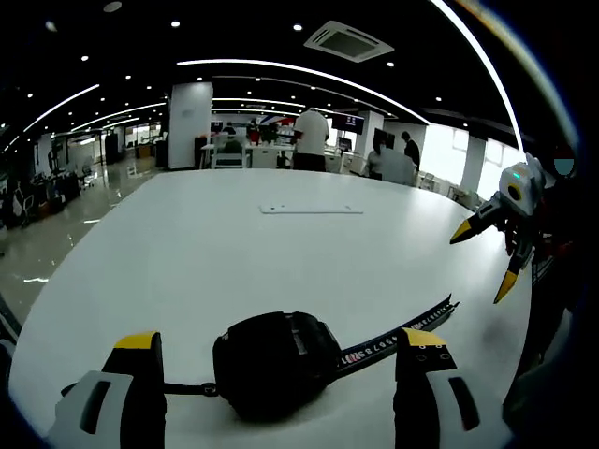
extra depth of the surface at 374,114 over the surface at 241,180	15 ft
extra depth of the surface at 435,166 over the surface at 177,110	2 ft
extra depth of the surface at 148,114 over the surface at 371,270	12 ft
